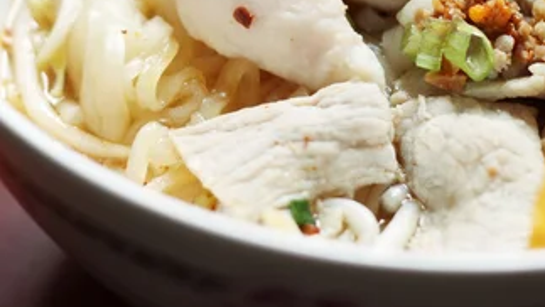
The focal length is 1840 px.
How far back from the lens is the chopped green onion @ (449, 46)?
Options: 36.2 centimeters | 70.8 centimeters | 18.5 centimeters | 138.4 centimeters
36.2 centimeters

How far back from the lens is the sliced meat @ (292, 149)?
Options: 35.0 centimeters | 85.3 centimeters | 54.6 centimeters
35.0 centimeters

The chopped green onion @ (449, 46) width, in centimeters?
1.1 centimeters

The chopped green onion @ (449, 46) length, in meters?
0.018 meters

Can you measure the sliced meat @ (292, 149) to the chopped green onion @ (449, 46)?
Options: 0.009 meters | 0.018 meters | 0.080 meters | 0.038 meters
0.038 meters

